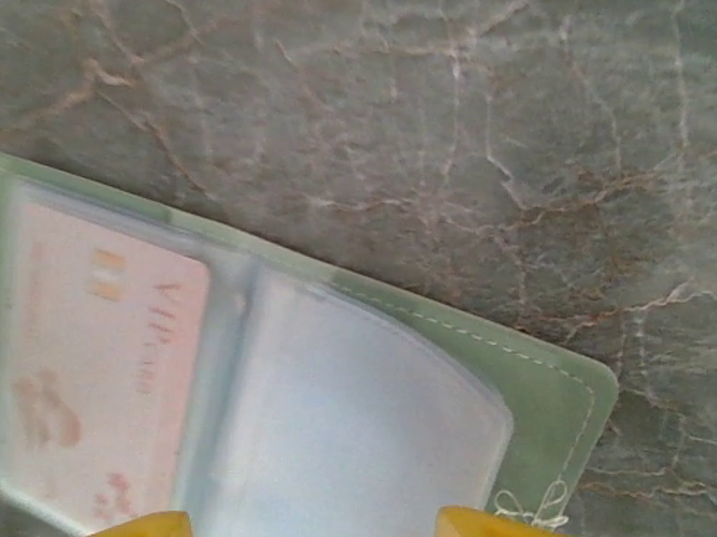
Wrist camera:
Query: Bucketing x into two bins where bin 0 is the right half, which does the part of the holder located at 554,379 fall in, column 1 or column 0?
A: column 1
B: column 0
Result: B
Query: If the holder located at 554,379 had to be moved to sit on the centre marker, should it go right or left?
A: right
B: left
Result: B
